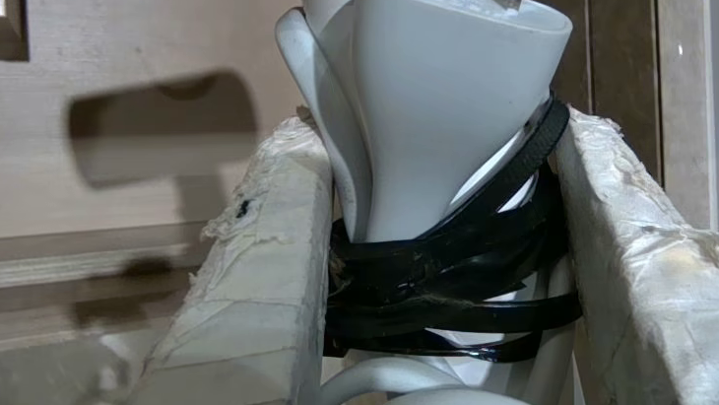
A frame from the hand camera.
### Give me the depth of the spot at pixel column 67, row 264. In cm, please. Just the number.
45.0

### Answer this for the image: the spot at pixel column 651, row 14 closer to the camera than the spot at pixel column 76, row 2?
Yes

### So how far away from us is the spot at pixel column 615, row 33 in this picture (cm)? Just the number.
40.1

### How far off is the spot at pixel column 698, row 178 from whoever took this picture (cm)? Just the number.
39.7

